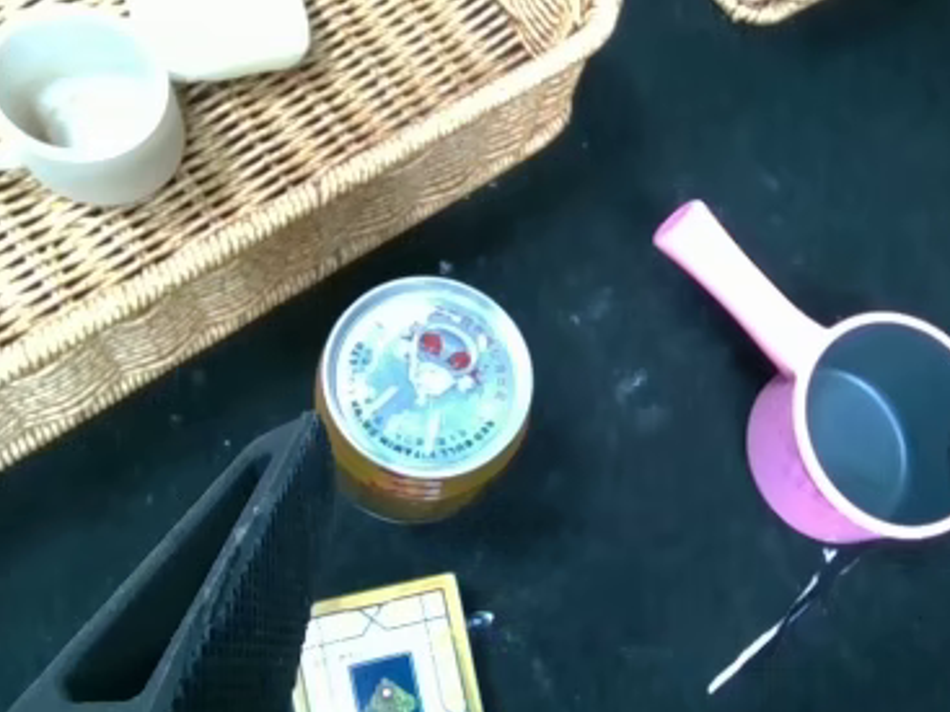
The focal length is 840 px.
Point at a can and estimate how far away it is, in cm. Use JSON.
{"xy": [425, 361], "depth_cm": 24.1}
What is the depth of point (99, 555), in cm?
28.6
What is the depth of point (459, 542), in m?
0.32
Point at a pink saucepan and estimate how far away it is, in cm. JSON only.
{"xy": [852, 425], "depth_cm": 36.3}
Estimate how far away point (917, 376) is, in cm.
34.3
